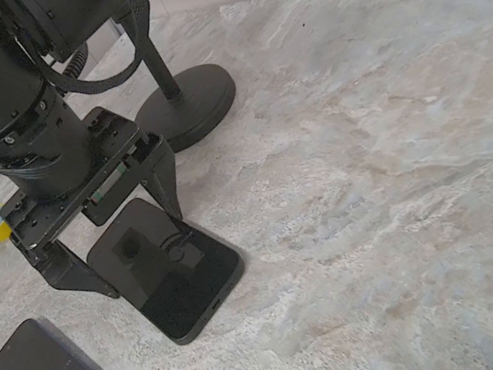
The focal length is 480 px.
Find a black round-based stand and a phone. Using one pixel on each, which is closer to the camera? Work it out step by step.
Black round-based stand: at (182, 118), depth: about 46.7 cm
Phone: at (168, 268), depth: about 36.4 cm
Comparison: 36.4 < 46.7
Closer: phone
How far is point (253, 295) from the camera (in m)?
0.314
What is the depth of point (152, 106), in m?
0.515
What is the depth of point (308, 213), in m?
0.332
